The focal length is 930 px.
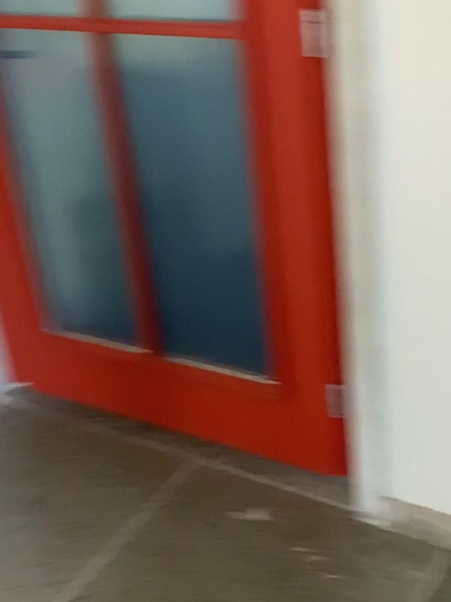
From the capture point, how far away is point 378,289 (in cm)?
187

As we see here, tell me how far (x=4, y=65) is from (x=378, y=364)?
1.47m

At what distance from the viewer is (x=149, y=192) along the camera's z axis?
220 centimetres

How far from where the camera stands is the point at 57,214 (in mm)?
2356

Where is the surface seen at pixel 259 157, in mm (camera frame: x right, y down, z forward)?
(72, -300, 1936)

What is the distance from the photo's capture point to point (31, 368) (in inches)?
105

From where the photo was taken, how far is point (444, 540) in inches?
80.9

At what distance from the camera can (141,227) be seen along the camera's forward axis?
7.40 ft

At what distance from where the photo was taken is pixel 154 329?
2373 millimetres

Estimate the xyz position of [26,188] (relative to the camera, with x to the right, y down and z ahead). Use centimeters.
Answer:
(-52, -30, 247)

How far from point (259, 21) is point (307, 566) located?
45.7 inches

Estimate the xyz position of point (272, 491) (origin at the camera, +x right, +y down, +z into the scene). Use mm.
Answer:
(116, 463, 2287)

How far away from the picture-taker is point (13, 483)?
2.43 m

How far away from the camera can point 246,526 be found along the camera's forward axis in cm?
219
